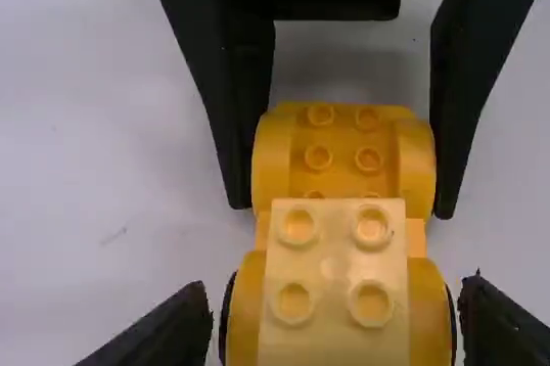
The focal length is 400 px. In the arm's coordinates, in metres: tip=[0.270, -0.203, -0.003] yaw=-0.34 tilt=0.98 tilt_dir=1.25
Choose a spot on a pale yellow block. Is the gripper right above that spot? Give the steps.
Pale yellow block: at (334, 301)
Going straight down, the gripper lands at: (335, 302)
Gap right in the picture ≈ 0.000 m
Gap up in the picture ≈ 0.000 m
Picture right, in the arm's axes = (cos(yaw), sin(yaw)) = (cos(-0.34), sin(-0.34)) = (0.943, -0.333)
Picture up, in the arm's axes = (-sin(yaw), cos(yaw)) = (0.333, 0.943)
Move = gap right × picture right + gap up × picture up = 0.000 × (0.943, -0.333) + 0.000 × (0.333, 0.943) = (0.000, 0.000) m
Target = tip + move = (0.270, -0.203) + (0.000, 0.000) = (0.270, -0.203) m
Distance to move = √(0.000² + 0.000²) = 0.000 m
Lined up (within 0.02 m)? 0.000 < 0.02, so yes
